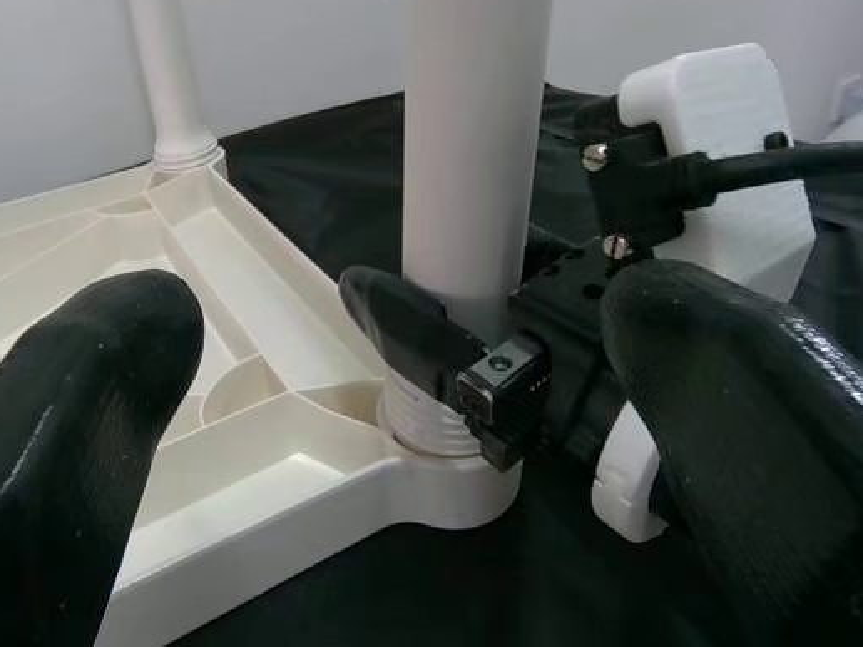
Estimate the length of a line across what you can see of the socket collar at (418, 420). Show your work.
Real size ≈ 3.7 cm
Opposite edges: (382, 396), (472, 457)
Size in pixels = sqrt((472 - 382)^2 + (457 - 396)^2) = 109 px
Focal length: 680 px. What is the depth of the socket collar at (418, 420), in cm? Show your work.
Depth = focal length * real size / size in pixels = 680 * 3.7 / 109 = 23.1 cm
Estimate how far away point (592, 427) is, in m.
0.18
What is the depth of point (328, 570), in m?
0.24
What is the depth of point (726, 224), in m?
0.15
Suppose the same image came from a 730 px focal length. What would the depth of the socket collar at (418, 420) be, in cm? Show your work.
Depth = focal length * real size / size in pixels = 730 * 3.7 / 109 = 24.8 cm
